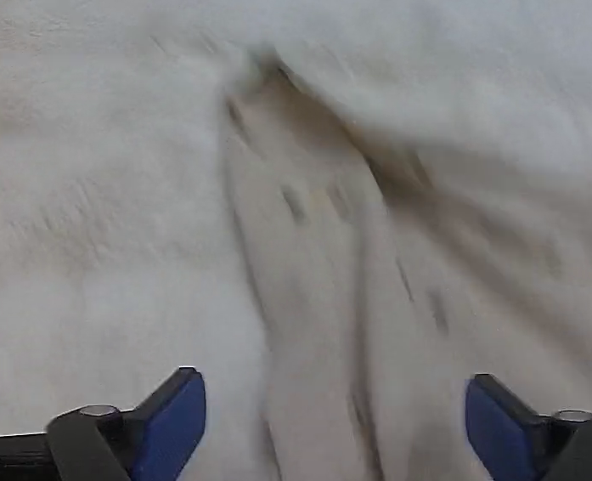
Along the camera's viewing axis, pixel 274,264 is 19.9 cm out.
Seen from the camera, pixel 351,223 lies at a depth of 21.3 cm.
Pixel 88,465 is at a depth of 8.4 cm.
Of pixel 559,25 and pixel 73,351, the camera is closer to pixel 73,351.
